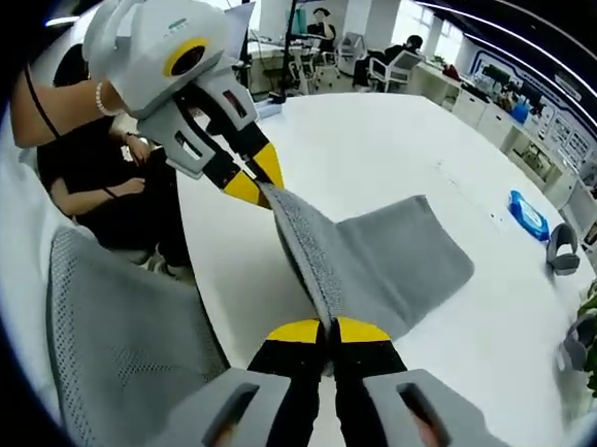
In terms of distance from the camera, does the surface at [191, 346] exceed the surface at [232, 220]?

nope

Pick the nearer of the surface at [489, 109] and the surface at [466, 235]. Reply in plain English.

The closer one is the surface at [466, 235].

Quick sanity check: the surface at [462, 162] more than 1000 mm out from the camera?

nope

